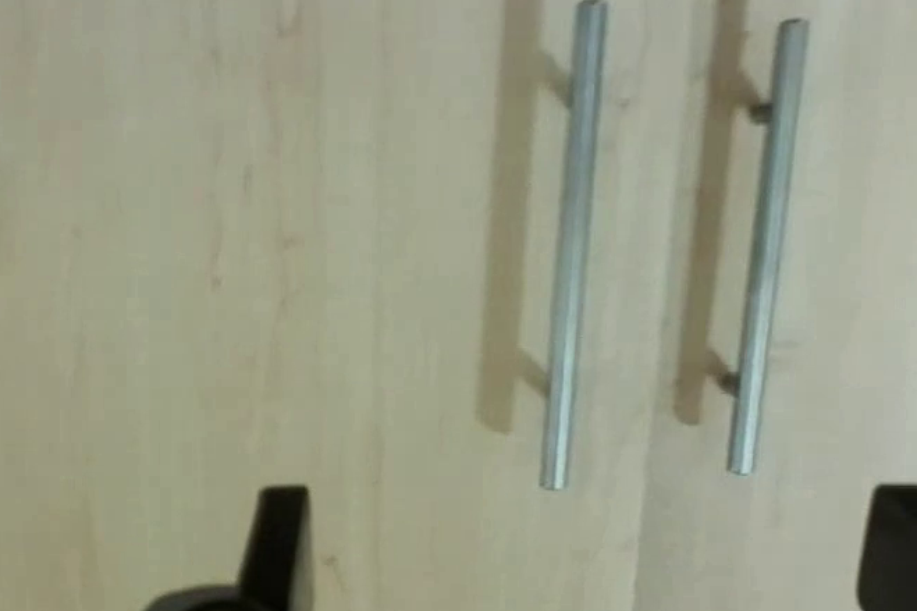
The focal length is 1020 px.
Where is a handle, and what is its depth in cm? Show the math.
Position in the image: (594, 11)
Edge pixels: (553, 489), (592, 0)
Size in the image = sqrt((592 - 553)**2 + (489 - 0)**2) = 491 px
True size ~ 21.8 cm
Distance = focal length * true size / size in the image = 1020 * 21.8 / 491 = 45.3 cm
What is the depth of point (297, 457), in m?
0.51
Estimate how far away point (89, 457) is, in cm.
50.4
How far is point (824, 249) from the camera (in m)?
0.49
